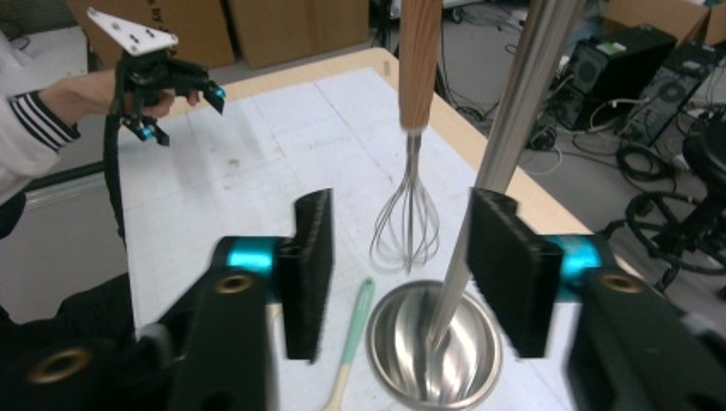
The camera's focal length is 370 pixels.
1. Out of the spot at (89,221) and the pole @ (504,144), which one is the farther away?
spot at (89,221)
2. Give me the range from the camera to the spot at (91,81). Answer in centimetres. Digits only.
49.7
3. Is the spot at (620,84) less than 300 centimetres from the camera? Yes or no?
yes
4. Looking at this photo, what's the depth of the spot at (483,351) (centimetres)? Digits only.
39.5
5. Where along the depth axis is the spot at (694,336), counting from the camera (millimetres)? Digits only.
54
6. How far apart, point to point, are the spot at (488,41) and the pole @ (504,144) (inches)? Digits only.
93.2
